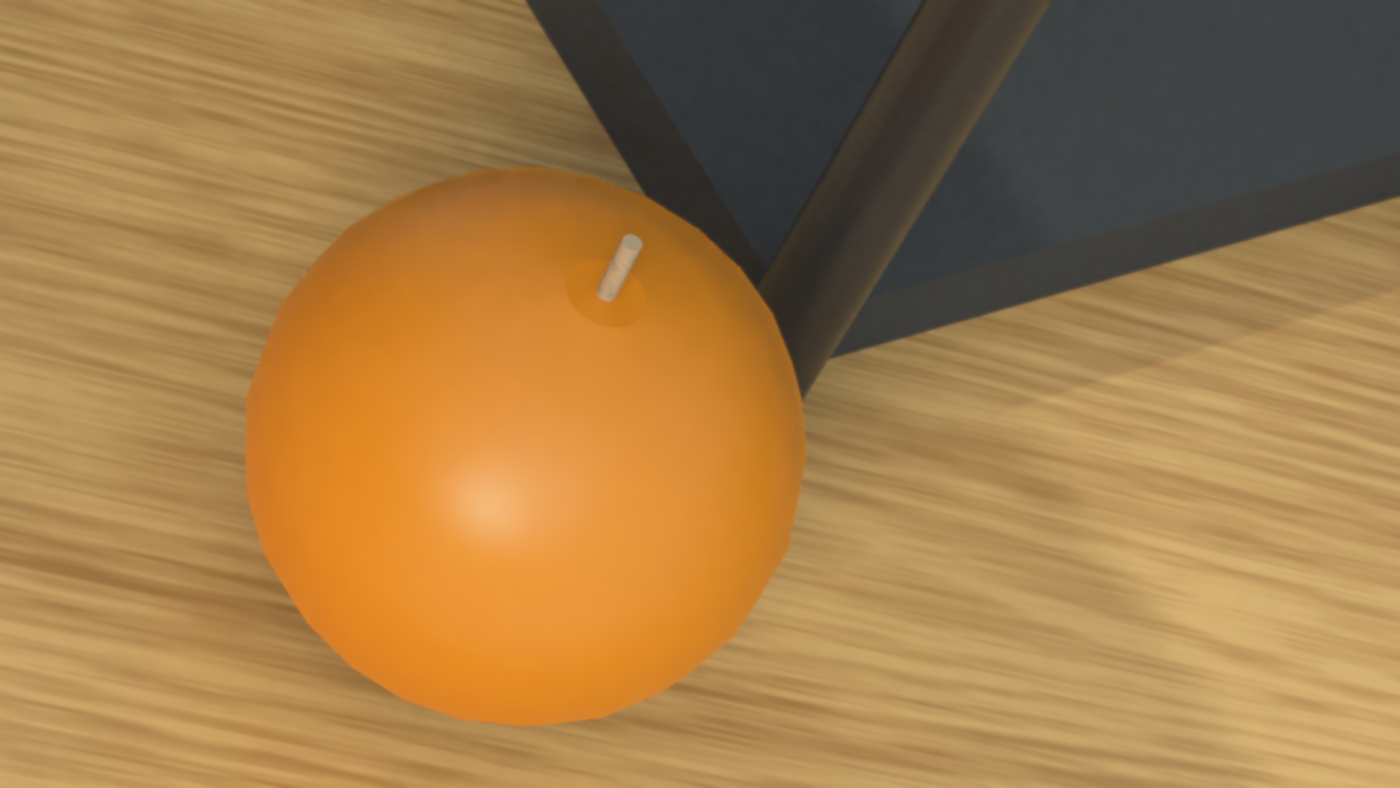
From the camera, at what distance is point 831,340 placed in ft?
1.56

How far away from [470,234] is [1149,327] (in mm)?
158

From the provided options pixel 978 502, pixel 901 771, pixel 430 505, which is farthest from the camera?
pixel 978 502

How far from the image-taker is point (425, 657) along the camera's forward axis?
15.91 inches

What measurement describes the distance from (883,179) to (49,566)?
0.402ft

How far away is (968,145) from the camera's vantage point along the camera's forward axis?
0.51m

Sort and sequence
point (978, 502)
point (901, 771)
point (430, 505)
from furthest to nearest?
point (978, 502) → point (901, 771) → point (430, 505)

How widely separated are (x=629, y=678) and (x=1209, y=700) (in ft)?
0.37

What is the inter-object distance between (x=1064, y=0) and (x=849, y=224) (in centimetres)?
10.5

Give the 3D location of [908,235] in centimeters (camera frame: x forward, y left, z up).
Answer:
(49.8, -3.2, 2.4)

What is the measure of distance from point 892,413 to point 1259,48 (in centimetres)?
10.4

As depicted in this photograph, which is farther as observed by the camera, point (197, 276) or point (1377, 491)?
point (1377, 491)

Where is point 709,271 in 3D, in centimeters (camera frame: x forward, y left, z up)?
(41.5, -0.1, 1.5)

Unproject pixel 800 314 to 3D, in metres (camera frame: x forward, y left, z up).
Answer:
(0.469, -0.014, 0.011)

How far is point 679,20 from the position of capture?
50.8 centimetres

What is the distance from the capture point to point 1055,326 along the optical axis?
0.52 metres

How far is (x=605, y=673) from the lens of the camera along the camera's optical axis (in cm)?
40.7

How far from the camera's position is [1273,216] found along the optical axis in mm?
544

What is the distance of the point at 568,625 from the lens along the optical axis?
0.40 metres

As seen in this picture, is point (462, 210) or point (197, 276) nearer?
point (462, 210)

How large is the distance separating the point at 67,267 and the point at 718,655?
0.349ft

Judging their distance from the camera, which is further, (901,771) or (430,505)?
(901,771)

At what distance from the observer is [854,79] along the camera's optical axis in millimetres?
514
